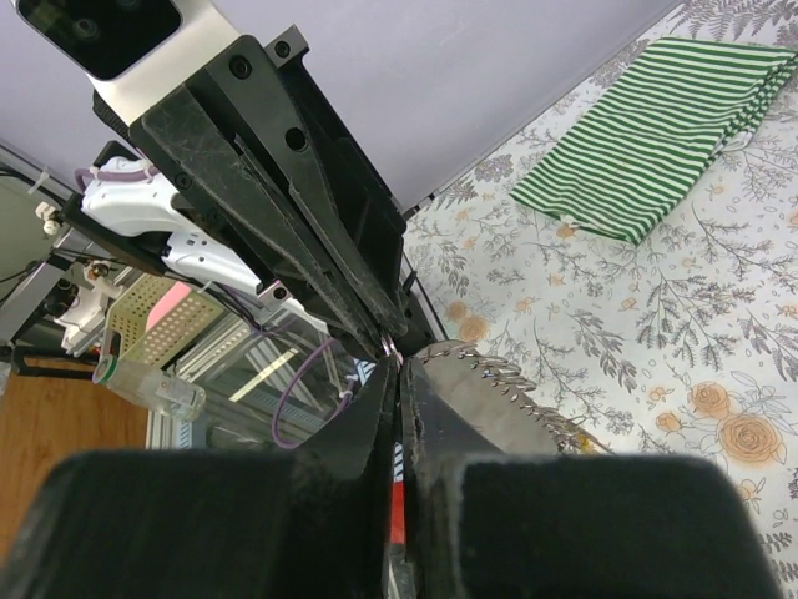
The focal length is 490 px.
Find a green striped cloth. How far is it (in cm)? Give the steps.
Position in the image: (691, 100)
Endpoints: (574, 222), (744, 45)
Apparent size = √((744 − 574)² + (222 − 45)²) = 245 px
True size ≈ 26.9 cm
Depth = focal length × true size ÷ apparent size = 490 × 26.9 ÷ 245 = 53.8 cm
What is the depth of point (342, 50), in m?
0.641
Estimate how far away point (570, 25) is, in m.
0.704
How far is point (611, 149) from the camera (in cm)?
58.9
